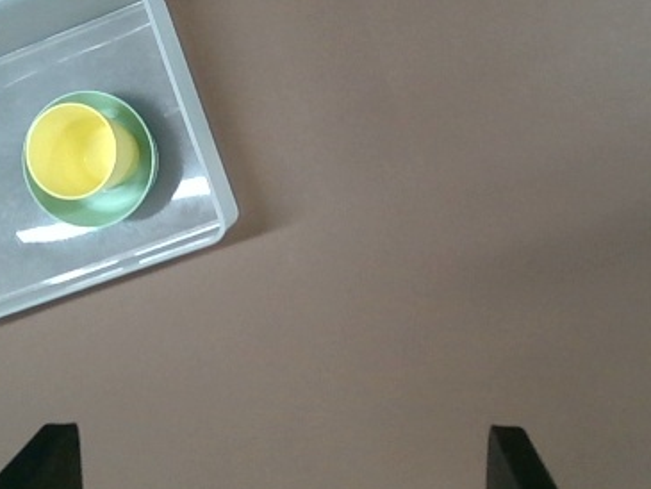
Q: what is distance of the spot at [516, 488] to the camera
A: 5.0 in
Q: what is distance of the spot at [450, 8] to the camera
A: 23.5 in
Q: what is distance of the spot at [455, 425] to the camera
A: 25.0 in
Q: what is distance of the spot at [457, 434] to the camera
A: 25.1 in
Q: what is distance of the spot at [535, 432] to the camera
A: 24.8 in
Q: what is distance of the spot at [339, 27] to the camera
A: 23.9 in
